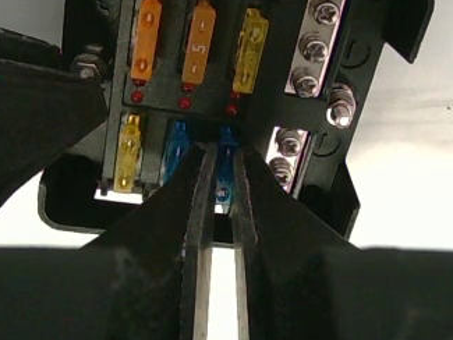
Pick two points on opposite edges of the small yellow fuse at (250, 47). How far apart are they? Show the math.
Physical size ~ 2.1 cm
Edges: (239, 92), (259, 11)
Size in the image = sqrt((259 - 239)**2 + (92 - 11)**2) = 83 px
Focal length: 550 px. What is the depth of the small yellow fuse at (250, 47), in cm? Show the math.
Depth = focal length * physical size / size in the image = 550 * 2.1 / 83 = 13.9 cm
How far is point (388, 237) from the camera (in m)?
0.206
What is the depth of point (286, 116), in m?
0.148
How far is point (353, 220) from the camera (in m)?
0.155
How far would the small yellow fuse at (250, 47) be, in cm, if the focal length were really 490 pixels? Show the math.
Depth = focal length * physical size / size in the image = 490 * 2.1 / 83 = 12.4 cm
